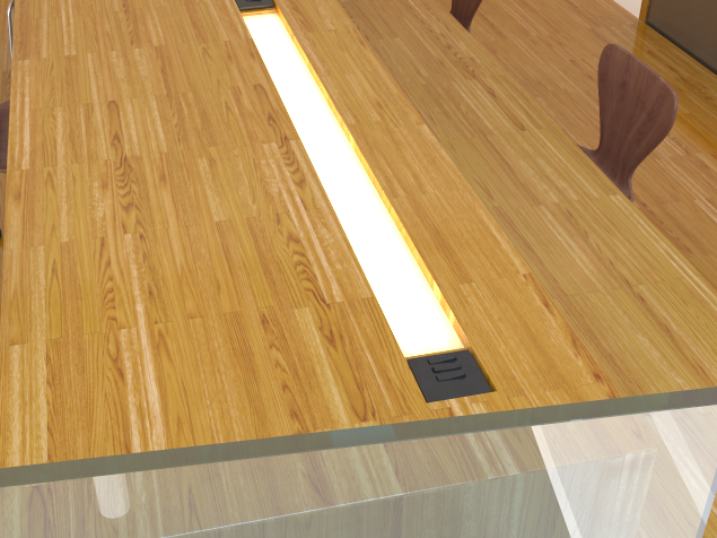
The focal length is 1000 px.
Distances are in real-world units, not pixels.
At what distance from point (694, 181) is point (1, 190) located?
2.30 m

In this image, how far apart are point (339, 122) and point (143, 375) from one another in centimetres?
79

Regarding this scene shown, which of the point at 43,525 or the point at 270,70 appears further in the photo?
the point at 270,70

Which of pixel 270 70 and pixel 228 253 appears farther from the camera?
pixel 270 70

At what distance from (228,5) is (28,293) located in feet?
3.85

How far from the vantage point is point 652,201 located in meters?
3.42

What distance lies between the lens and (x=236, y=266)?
1.48m

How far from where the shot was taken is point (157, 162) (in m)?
1.74

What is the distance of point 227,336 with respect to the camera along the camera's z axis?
1.34m

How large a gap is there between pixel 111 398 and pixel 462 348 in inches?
18.3

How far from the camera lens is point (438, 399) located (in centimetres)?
125

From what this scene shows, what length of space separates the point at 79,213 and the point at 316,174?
401 millimetres

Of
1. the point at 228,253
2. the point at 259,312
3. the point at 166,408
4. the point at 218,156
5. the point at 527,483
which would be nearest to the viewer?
the point at 527,483

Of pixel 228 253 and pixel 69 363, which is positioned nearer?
pixel 69 363

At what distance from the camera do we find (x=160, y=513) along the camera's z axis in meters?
0.95

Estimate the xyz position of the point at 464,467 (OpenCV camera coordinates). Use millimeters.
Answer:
(103, 194, 989)

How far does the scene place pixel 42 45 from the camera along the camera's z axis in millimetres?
2167

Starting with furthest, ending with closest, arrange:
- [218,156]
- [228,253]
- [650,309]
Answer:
[650,309] > [218,156] > [228,253]

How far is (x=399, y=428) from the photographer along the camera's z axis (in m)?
0.97

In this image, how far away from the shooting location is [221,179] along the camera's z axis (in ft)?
5.54

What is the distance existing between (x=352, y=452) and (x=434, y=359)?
38 centimetres

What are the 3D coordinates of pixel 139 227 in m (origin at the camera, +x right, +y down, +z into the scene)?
(-0.35, -0.07, 1.56)

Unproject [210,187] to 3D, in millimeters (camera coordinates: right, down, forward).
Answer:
(-248, -137, 1666)
